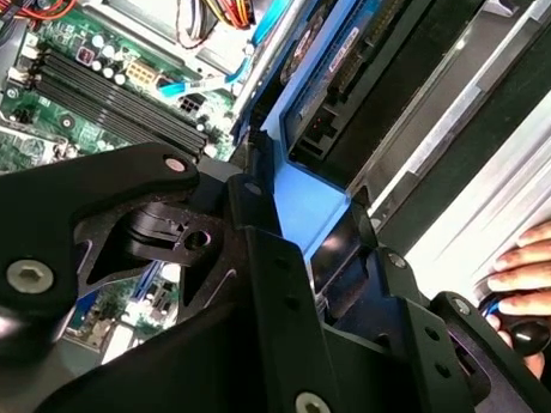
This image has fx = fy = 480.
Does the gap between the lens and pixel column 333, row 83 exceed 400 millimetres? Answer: Nope
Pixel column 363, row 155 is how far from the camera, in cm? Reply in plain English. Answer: From the viewpoint of this photo, pixel column 363, row 155 is 15.7 centimetres away.
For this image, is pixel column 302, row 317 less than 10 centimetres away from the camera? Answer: Yep
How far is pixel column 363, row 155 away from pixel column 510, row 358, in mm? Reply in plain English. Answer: The segment joining pixel column 363, row 155 and pixel column 510, row 358 has a length of 75 millimetres.
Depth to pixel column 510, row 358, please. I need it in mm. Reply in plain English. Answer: Relative to the camera, pixel column 510, row 358 sits at a depth of 109 millimetres.
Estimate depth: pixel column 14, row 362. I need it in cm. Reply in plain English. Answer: The camera sees pixel column 14, row 362 at a depth of 6.4 centimetres.
